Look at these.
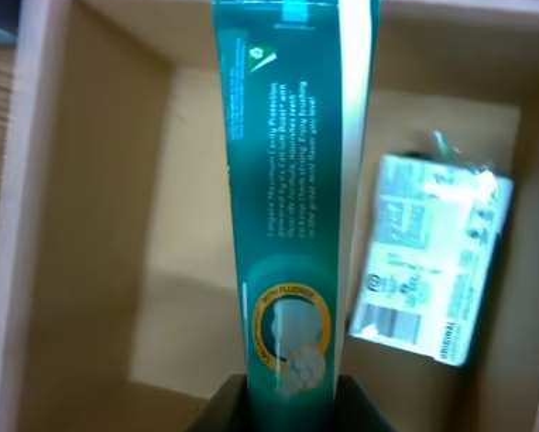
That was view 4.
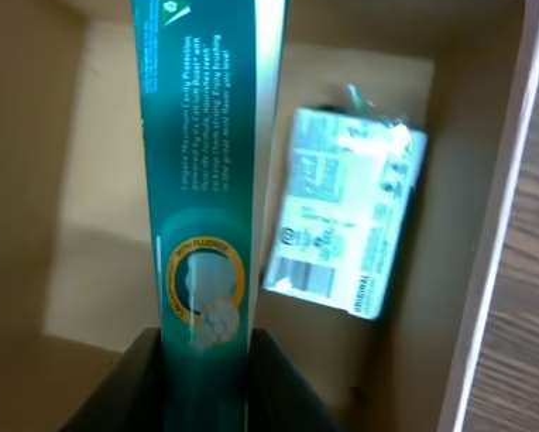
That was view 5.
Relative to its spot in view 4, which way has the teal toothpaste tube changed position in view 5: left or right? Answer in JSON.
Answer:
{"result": "left"}
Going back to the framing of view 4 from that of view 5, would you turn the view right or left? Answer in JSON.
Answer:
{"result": "left"}
